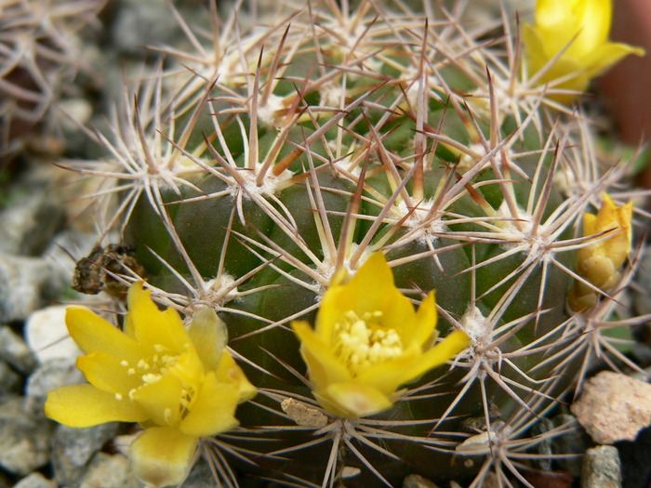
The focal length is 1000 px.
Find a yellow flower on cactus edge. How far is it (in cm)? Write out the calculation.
Pixel: (370, 342)
Endpoints: (312, 390), (433, 294)
Size in pixels = √((433 − 312)² + (390 − 294)²) = 154 px
Physical size ≈ 1.6 cm
Distance from the camera = focal length × physical size / size in pixels = 1000 × 1.6 / 154 = 10.4 cm
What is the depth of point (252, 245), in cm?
12.1
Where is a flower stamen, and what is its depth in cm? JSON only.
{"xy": [365, 341], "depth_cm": 10.5}
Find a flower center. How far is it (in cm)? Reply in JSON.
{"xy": [155, 375], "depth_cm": 11.5}
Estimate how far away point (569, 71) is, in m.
0.150
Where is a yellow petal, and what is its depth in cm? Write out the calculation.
Pixel: (413, 364)
Endpoints: (360, 382), (469, 339)
Size in pixels = √((469 − 360)² + (382 − 339)²) = 117 px
Physical size ≈ 1.2 cm
Distance from the camera = focal length × physical size / size in pixels = 1000 × 1.2 / 117 = 10.3 cm
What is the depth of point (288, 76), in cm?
13.8
